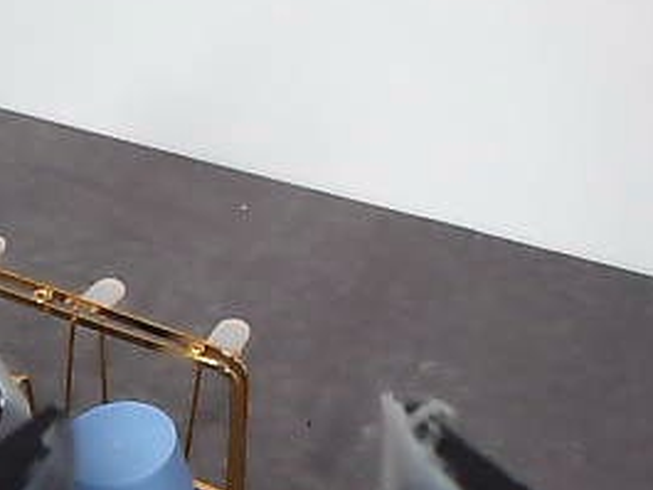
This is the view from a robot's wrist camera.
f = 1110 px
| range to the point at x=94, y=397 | 739 mm |
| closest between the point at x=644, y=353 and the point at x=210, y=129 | The point at x=644, y=353 |
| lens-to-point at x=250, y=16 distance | 915 mm |
